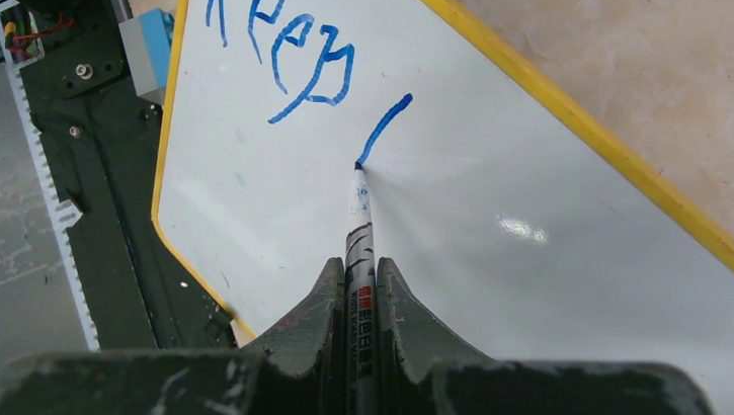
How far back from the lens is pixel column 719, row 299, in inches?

Around 5.3 in.

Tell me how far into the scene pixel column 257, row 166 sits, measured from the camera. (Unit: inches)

About 9.2 in.

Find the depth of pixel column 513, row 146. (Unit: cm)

About 14.8 cm from the camera.

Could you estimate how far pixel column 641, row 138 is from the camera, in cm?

I'd say 31.6 cm.

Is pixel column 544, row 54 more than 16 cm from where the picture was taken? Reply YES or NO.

YES

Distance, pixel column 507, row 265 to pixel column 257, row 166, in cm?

Approximately 13.6 cm.

